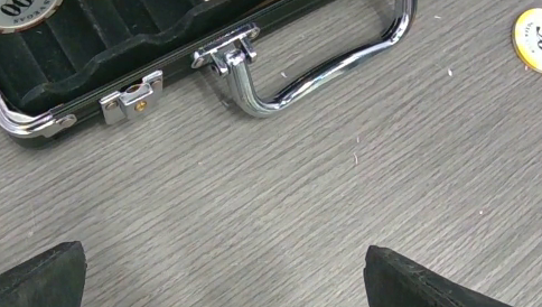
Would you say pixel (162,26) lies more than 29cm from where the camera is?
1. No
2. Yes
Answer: 1.
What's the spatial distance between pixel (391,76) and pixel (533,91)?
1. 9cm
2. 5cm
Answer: 1.
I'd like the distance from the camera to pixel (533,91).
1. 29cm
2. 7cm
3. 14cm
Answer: 1.
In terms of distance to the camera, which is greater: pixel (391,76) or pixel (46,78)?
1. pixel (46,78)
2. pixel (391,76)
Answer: 2.
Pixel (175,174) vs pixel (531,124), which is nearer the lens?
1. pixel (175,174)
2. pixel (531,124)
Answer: 1.
